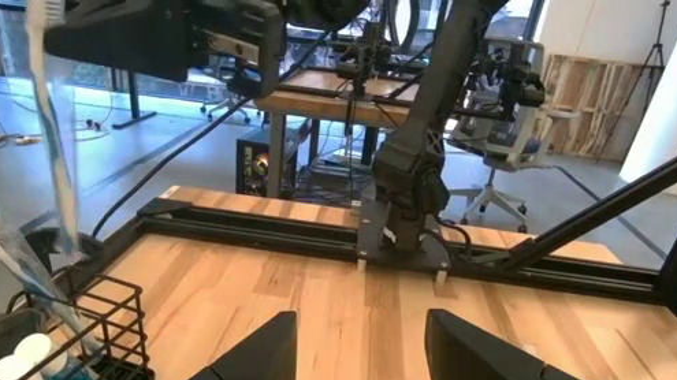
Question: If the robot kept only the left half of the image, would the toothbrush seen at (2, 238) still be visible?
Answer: Yes

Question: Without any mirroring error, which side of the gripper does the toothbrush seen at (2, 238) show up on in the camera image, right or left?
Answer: Left

